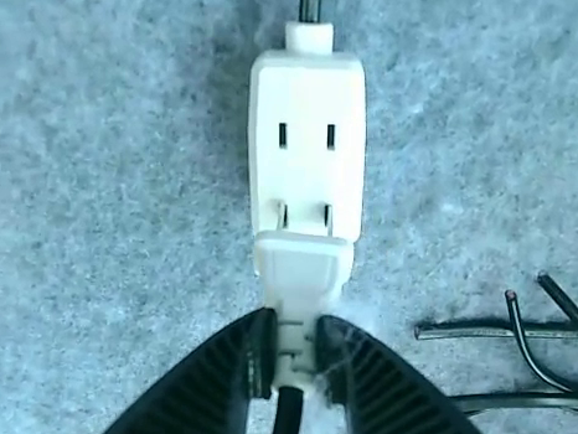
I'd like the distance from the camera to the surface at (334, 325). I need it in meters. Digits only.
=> 0.124
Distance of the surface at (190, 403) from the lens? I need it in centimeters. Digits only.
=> 9.8
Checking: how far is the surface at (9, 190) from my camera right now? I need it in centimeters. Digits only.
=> 16.3
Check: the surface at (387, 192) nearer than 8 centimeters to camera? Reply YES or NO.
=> NO
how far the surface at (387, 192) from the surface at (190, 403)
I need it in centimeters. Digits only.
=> 8.9
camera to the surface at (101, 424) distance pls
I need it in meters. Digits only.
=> 0.193
